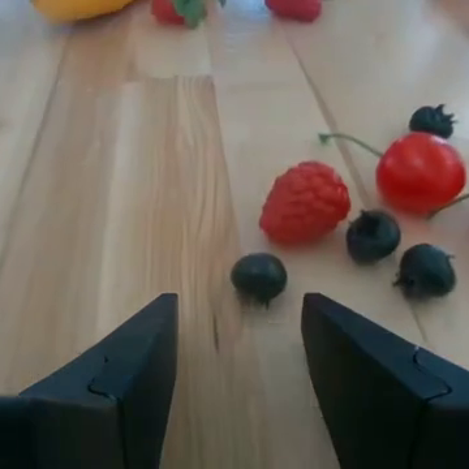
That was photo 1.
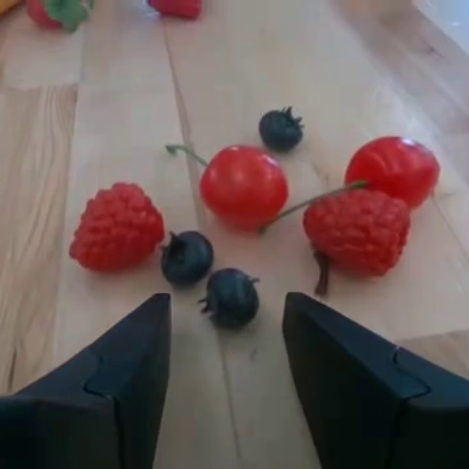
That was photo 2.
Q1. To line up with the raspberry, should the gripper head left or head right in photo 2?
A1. Left.

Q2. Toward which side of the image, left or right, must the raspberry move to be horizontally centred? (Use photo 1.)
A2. Left.

